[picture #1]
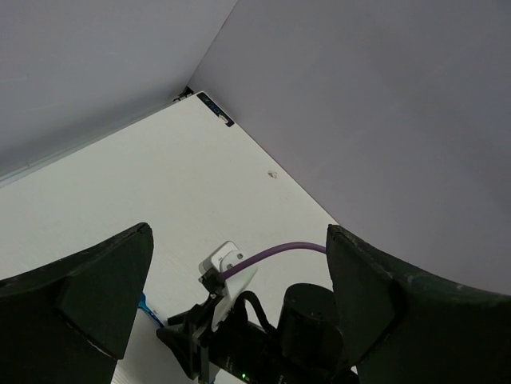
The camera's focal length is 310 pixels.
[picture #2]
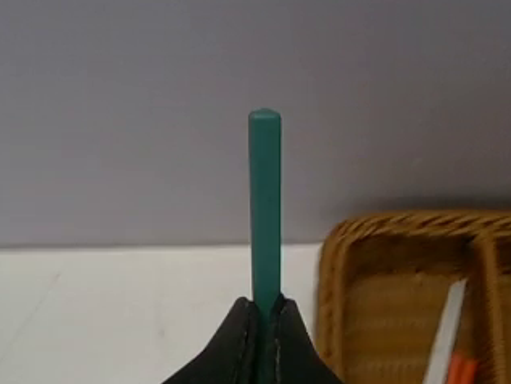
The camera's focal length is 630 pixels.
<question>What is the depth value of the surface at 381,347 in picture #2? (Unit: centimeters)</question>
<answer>The image puts the surface at 381,347 in picture #2 at a depth of 40 centimetres.</answer>
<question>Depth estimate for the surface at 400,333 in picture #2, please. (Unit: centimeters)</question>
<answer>The surface at 400,333 in picture #2 has a depth from the camera of 41 centimetres.</answer>
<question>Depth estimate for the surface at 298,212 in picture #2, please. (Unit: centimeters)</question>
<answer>The z-distance from the camera to the surface at 298,212 in picture #2 is 44 centimetres.</answer>
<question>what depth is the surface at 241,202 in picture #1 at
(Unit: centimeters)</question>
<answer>Along the camera's viewing axis, the surface at 241,202 in picture #1 is 64 centimetres out.</answer>
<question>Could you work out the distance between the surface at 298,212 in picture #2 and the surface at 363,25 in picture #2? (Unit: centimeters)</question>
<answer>Measured point to point, the surface at 298,212 in picture #2 and the surface at 363,25 in picture #2 are 17 centimetres apart.</answer>
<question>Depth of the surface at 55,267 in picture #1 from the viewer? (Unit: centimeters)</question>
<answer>The surface at 55,267 in picture #1 is at a depth of 9 centimetres.</answer>
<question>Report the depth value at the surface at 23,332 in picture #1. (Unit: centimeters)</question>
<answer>The surface at 23,332 in picture #1 has a depth from the camera of 7 centimetres.</answer>
